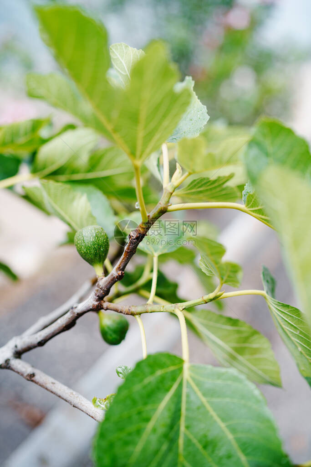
(1) Is the fig tree branch seen at column 55, row 388 or the large green leaf seen at column 109, row 102 the nearer one?
Solution: The large green leaf.
(2) Is the unripe green fig seen at column 93, row 246 or the spot at pixel column 150, row 386 the nearer one?
Solution: The spot at pixel column 150, row 386.
(3) Is the spot at pixel column 131, row 384 or the spot at pixel column 233, row 334 the nearer one?
Solution: The spot at pixel column 131, row 384.
(4) What's the z-distance of the spot at pixel column 144, row 101 from the camera?
Solution: 182 mm.
(5) Estimate the true distance between the large green leaf seen at column 109, row 102 and the spot at pixel column 233, row 334.
Solution: 218 mm.
(6) Give me the direct distance from the fig tree branch seen at column 55, row 388 to the unripe green fig seen at column 93, row 246.
Solution: 94 mm.
(7) What is the Euclidean distance between the spot at pixel column 144, row 101 and the spot at pixel column 150, row 386?
Solution: 147 mm.
